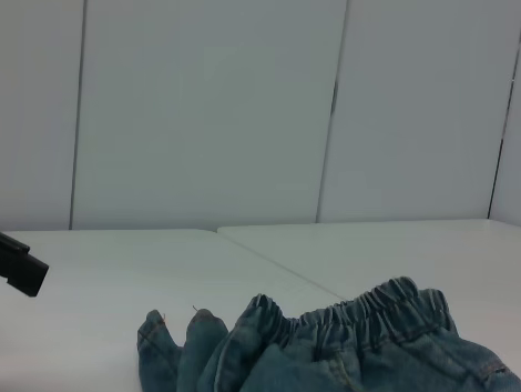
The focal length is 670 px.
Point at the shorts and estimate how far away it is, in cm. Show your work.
Position in the image: (382, 372)
Opposite edges: (138, 357), (498, 357)
Size in the image = 498 - 138 = 360 px
True size ~ 23.7 cm
Depth = focal length * true size / size in the image = 670 * 23.7 / 360 = 44.1 cm
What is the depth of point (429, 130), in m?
1.103
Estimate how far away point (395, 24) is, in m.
1.023
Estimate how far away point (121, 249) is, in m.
0.788
